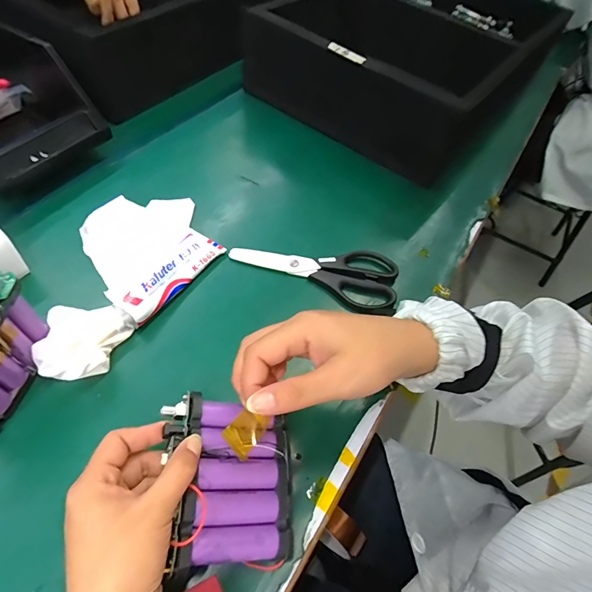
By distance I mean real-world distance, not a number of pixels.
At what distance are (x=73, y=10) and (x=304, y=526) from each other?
2.128 feet

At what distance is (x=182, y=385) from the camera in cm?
34.8

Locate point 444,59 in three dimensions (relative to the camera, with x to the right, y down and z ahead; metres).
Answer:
(0.264, -0.421, 0.669)

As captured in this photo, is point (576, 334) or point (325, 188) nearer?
point (576, 334)

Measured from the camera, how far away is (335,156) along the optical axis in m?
0.56

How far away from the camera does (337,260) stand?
0.44 meters

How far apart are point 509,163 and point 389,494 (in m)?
0.60

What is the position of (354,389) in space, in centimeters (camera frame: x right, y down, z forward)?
(3.5, 5.6, 22.8)

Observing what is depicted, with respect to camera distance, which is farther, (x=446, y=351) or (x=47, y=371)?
(x=47, y=371)

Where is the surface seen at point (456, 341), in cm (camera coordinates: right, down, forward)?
(10.7, 3.1, 25.3)

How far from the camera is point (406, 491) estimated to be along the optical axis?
1.509 feet

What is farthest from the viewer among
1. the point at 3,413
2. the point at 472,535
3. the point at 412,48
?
the point at 412,48

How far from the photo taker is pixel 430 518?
0.43 metres

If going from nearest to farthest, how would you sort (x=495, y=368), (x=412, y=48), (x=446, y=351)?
1. (x=446, y=351)
2. (x=495, y=368)
3. (x=412, y=48)

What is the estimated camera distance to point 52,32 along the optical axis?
1.524 feet

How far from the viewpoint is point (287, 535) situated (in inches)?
10.68

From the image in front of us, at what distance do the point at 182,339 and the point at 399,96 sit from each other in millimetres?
419

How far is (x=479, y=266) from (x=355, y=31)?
41.49 inches

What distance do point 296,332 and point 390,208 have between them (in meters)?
0.35

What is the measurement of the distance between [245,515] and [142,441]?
0.09 meters

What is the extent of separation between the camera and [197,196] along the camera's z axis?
0.48 metres

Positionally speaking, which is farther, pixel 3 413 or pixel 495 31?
pixel 495 31

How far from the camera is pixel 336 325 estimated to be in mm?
238
